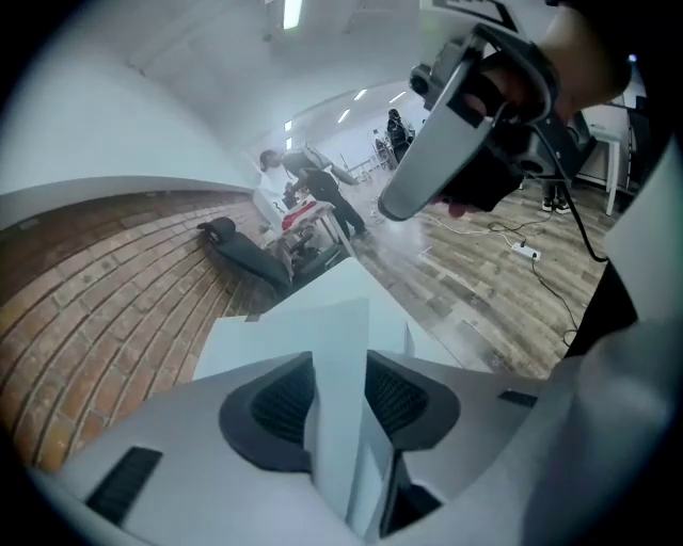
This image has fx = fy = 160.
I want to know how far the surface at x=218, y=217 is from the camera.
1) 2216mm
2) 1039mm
2

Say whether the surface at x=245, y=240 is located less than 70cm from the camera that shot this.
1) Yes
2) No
2

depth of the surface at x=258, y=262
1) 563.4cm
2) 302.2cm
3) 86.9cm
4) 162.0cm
3

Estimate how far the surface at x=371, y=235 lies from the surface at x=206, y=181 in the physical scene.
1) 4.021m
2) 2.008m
2

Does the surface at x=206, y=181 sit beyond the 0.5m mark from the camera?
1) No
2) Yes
2

